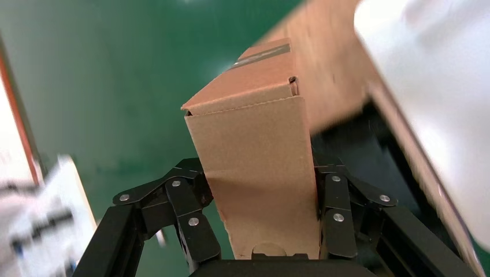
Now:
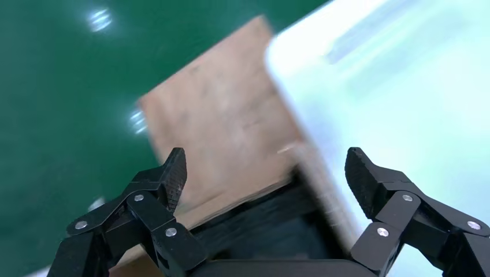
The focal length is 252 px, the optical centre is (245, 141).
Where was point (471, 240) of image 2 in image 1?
on the gripper
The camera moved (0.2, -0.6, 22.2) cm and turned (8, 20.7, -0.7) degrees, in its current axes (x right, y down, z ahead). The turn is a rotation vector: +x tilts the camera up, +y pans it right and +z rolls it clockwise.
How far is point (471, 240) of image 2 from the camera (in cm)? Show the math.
In image 1: it moves with the camera, so can't triangulate
Depth ≈ 8.5 cm
